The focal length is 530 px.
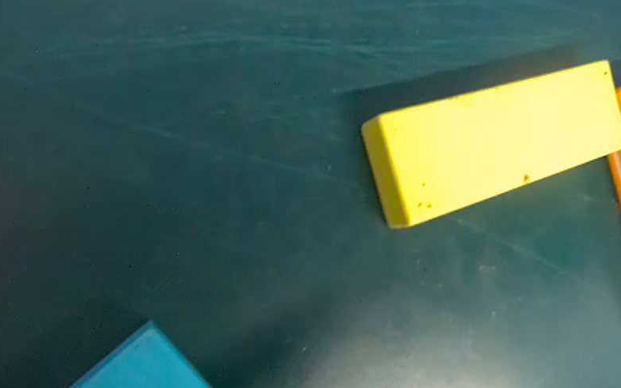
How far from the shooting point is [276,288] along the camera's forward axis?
0.14m

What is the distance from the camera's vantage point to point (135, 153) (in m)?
0.13

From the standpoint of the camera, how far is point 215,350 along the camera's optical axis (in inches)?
5.34

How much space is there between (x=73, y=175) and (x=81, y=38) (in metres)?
0.03

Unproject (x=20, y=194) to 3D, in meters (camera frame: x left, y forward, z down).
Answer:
(0.058, 0.127, 0.000)

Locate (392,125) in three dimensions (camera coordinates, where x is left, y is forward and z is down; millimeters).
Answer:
(-22, 137, -16)

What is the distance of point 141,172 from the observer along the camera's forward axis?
0.437 feet

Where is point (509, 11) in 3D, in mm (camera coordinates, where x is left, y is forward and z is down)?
(-65, 163, -55)

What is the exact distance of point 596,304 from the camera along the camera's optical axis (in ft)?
0.55

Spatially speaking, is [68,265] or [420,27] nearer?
[68,265]

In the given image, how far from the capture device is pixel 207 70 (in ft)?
0.45

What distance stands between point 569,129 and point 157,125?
0.379ft

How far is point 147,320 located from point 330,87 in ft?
0.23

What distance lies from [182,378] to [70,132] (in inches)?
2.20

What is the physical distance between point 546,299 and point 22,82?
0.15m

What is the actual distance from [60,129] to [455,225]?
0.10 meters

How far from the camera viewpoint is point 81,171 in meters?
0.13

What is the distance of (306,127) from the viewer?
14.4cm

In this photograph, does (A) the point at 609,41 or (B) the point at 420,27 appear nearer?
(B) the point at 420,27

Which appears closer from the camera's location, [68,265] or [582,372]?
[68,265]

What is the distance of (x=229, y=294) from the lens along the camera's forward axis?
0.14 m

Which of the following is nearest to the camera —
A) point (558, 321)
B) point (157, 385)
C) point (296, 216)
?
point (157, 385)

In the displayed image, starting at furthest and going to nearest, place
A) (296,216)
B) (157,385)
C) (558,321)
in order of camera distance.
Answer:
(558,321) > (296,216) > (157,385)
